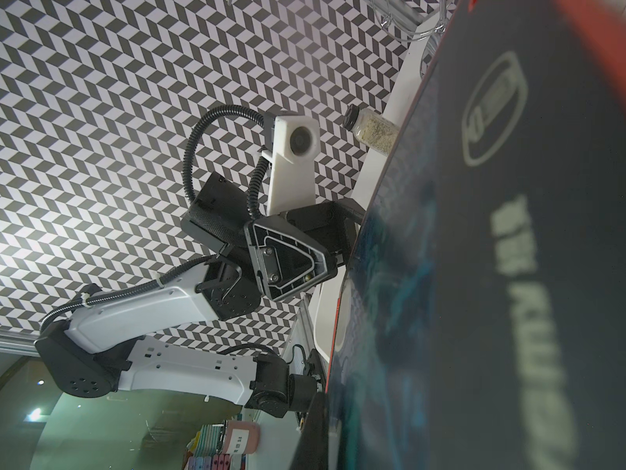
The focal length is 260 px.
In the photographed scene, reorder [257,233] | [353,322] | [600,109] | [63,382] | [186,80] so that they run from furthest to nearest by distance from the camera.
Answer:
1. [186,80]
2. [63,382]
3. [257,233]
4. [353,322]
5. [600,109]

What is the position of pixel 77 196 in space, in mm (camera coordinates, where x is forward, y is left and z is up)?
(591, 522, 79)

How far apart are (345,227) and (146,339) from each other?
392 millimetres

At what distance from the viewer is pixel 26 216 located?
1.892ft

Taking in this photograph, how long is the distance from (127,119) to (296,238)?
0.586m

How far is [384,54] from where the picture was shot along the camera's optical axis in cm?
64.0

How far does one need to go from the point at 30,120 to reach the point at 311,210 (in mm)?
655

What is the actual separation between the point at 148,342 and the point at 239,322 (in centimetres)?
34.5

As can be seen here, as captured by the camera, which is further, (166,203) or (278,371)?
(166,203)

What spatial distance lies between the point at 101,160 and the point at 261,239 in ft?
1.904

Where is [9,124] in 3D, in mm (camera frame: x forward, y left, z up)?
(523, 589, 199)

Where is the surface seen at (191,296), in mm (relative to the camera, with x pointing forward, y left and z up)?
(311, 144, -69)

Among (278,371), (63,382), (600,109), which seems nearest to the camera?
(600,109)

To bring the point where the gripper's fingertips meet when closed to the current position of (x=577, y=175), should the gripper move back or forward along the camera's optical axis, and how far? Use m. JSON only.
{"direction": "back", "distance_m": 0.054}

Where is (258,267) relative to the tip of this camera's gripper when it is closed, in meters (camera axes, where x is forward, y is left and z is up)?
(0.133, 0.049, 0.027)

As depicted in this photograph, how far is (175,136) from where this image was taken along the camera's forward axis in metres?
0.601

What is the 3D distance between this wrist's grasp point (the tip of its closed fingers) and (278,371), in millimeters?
438

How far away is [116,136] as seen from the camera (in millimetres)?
574

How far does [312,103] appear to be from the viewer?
2.121 ft

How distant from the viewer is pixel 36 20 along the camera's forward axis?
488mm

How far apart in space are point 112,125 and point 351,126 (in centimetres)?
50.5

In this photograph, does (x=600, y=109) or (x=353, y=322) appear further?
(x=353, y=322)

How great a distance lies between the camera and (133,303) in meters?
0.331

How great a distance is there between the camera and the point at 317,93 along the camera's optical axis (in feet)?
2.106

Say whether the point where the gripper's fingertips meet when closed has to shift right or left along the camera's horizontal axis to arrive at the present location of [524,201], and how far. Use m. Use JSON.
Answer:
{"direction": "right", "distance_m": 0.035}

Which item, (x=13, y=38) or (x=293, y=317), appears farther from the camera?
(x=293, y=317)

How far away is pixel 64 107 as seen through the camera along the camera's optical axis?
0.537 metres
